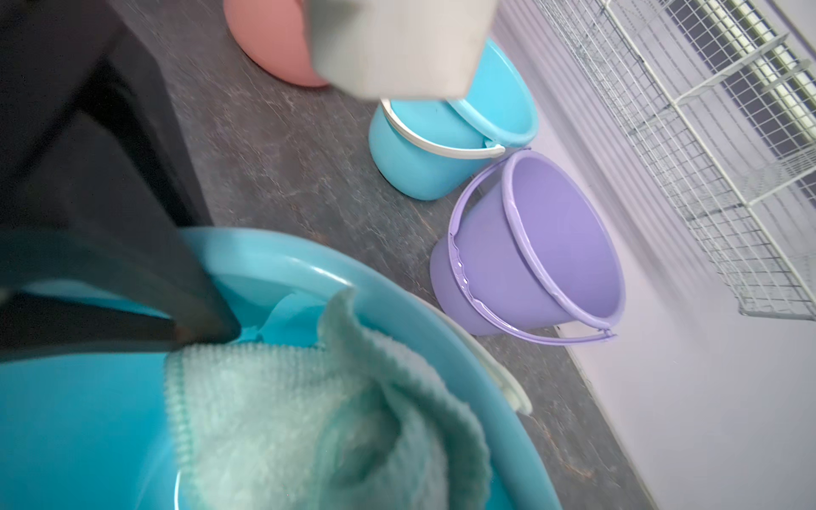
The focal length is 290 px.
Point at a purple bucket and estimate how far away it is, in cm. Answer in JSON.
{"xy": [525, 270], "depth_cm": 27.6}
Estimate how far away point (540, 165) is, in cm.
37.5
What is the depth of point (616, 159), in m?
0.480
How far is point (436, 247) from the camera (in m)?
0.437
